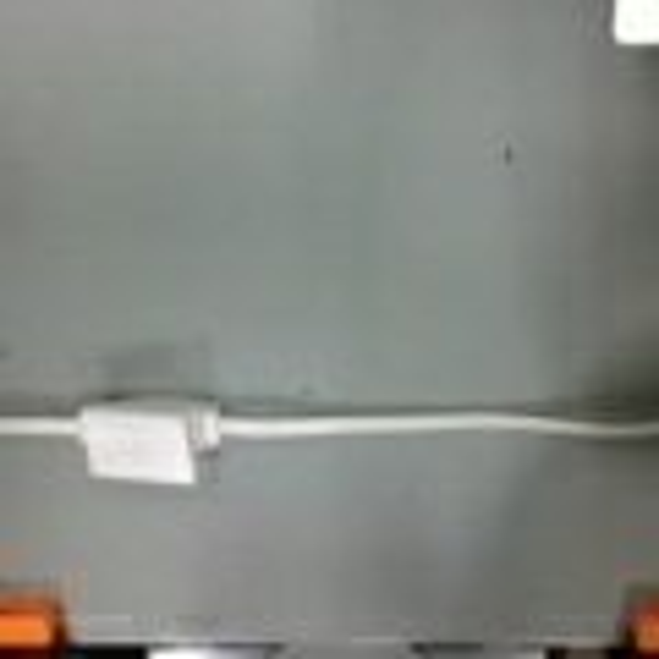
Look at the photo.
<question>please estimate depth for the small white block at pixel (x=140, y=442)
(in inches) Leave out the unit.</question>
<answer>12.9</answer>
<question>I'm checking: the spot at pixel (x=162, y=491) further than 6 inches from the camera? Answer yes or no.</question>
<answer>Yes</answer>
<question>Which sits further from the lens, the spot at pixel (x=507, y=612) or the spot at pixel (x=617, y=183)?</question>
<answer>spot at pixel (x=507, y=612)</answer>
